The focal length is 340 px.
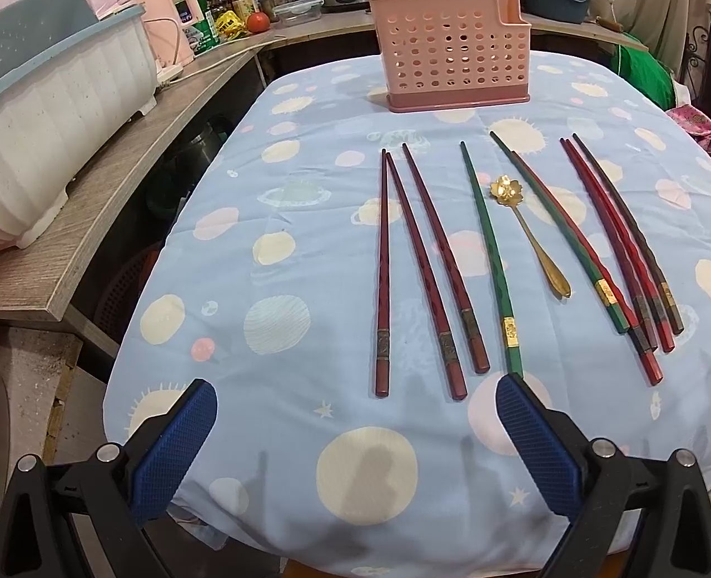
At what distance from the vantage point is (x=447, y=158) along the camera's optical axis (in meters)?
0.29

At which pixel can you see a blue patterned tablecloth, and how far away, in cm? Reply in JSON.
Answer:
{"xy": [296, 262], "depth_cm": 25.1}

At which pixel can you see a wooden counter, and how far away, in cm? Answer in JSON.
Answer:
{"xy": [119, 195], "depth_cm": 26.5}

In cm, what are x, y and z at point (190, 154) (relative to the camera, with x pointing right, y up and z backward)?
(-33.7, 27.2, -60.1)

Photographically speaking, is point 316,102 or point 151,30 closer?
point 316,102

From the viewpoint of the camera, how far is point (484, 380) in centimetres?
17.5

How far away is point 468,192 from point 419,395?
0.17m

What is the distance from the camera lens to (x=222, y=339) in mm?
222

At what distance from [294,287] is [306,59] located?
2.751 feet

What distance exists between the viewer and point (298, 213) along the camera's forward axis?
28.5 cm

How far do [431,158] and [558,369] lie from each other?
218mm

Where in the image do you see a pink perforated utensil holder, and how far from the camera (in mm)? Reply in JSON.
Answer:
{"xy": [450, 50], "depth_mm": 302}

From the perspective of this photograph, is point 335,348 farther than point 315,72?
No

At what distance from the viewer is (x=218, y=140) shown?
2.187 ft

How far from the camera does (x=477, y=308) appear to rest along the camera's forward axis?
201 millimetres

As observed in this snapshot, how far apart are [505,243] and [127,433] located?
11.95 inches

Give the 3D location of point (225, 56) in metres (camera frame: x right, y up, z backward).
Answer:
(-0.269, 0.477, -0.547)

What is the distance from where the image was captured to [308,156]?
0.34m

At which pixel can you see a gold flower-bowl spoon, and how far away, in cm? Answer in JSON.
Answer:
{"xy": [531, 234], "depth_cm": 22.6}

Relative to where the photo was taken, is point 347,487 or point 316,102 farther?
point 316,102

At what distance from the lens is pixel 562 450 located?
6.6cm
